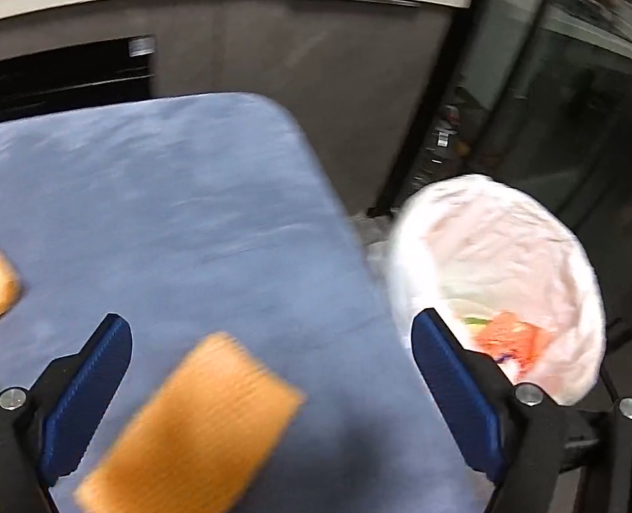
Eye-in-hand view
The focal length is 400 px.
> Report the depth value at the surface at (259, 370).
224 millimeters.
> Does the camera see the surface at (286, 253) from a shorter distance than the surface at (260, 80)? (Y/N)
Y
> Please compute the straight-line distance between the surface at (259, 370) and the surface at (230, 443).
~47 millimeters
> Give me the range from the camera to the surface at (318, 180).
Close to 346 millimeters.
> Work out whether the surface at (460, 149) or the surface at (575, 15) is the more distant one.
That's the surface at (460, 149).
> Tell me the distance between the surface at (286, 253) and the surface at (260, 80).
I'd say 536 millimeters.
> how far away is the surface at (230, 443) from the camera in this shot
Estimated at 196 millimeters.
